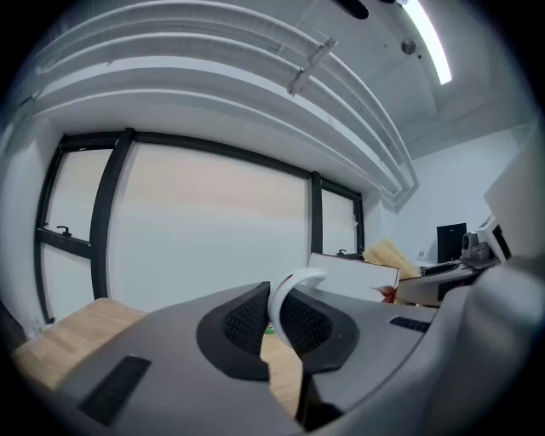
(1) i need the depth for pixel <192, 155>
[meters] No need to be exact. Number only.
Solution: 0.81
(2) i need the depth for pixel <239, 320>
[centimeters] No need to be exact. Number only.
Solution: 7
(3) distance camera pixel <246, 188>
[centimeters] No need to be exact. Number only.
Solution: 97
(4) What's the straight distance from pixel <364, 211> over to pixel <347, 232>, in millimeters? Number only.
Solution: 434
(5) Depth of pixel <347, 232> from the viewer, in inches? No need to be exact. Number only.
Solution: 56
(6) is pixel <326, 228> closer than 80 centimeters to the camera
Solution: no
